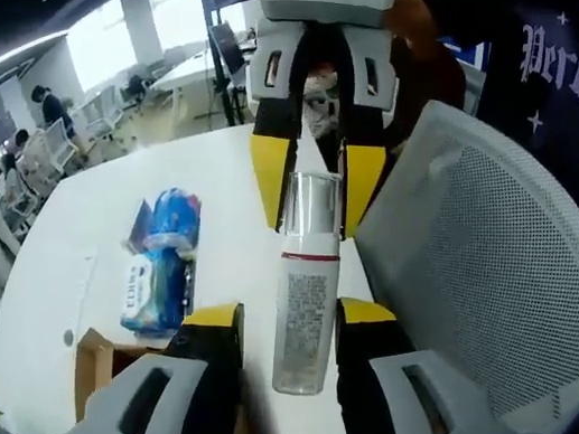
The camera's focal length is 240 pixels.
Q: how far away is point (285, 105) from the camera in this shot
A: 11 centimeters.
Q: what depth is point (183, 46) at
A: 322 centimeters.
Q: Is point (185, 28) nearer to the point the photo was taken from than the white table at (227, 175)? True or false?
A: False.
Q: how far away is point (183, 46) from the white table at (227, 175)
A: 442 centimeters.
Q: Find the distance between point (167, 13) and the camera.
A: 280 centimeters.
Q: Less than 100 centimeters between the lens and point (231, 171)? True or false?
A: True.
